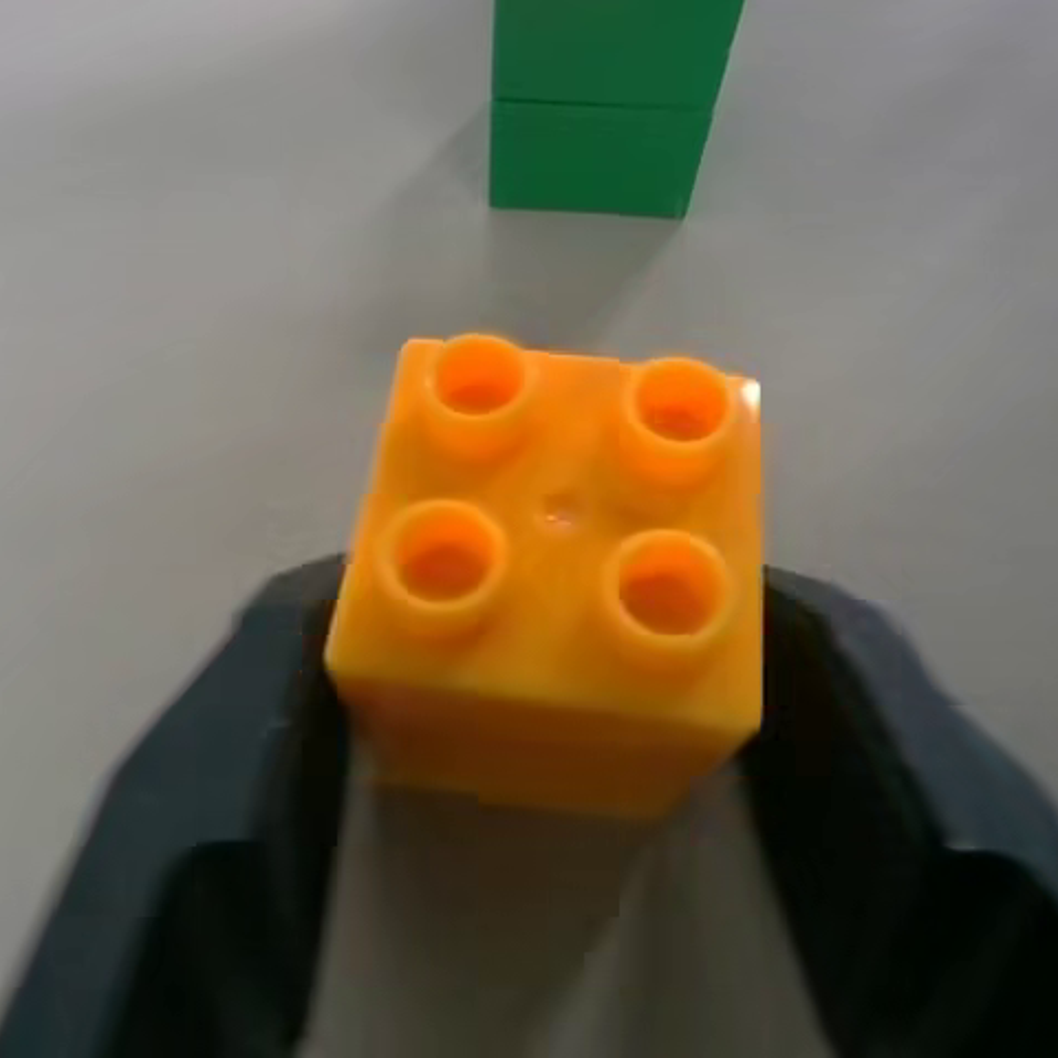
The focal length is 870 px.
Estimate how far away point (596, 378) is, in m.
0.082
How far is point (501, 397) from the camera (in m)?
0.083
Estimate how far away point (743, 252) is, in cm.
12.8
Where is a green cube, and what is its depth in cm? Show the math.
Pixel: (563, 155)
Opposite edges: (492, 153), (697, 164)
Span in pixels = √((697 − 492)² + (164 − 153)²) = 205 px
Physical span ≈ 3.0 cm
Distance = focal length × physical span / span in pixels = 870 × 3.0 / 205 = 12.7 cm
